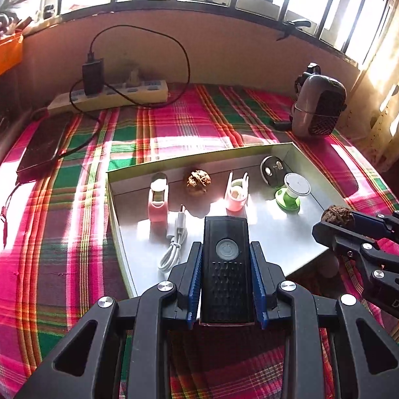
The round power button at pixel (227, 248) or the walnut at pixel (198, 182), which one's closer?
the round power button
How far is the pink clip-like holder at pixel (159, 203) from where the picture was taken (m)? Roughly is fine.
about 0.18 meters
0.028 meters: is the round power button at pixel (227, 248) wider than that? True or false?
false
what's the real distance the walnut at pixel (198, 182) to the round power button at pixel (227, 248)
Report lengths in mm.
about 103 millimeters
